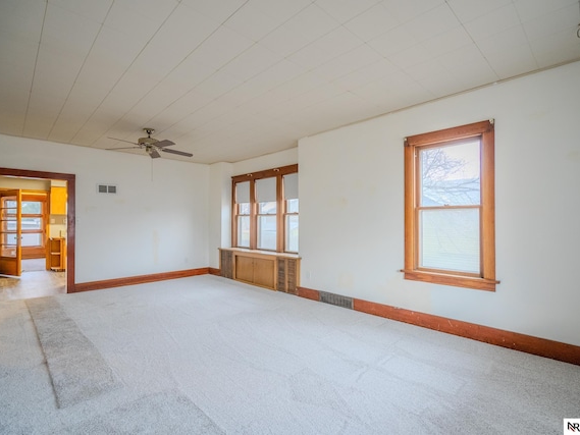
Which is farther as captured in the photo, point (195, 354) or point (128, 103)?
point (128, 103)

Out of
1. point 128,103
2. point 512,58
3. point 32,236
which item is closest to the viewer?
point 512,58

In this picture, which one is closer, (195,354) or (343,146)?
(195,354)

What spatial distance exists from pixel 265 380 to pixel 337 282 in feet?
8.34

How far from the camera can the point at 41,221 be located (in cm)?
1099

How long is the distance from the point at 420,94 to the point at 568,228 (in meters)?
2.12

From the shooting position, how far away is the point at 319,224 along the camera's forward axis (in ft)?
17.3

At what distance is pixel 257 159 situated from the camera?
709 cm

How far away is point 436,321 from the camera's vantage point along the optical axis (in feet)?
12.3

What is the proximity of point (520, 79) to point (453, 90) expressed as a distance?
648 millimetres

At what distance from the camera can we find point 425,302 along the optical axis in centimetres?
387

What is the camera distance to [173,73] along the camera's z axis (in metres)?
3.23

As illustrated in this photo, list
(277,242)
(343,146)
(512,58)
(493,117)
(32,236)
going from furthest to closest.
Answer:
(32,236) > (277,242) > (343,146) > (493,117) > (512,58)

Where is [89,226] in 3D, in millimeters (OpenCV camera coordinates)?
(-3996, 184, 6239)

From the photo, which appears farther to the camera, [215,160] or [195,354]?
[215,160]

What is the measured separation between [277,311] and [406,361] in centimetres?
216

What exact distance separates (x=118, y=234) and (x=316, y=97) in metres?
5.20

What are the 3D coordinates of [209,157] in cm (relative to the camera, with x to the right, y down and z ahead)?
(-186, -140, 716)

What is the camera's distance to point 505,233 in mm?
3256

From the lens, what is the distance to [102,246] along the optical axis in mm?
6385

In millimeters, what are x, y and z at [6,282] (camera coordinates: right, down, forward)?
(-6340, 1464, 7076)

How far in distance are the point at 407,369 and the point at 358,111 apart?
3.24m

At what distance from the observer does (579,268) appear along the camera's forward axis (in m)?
2.82
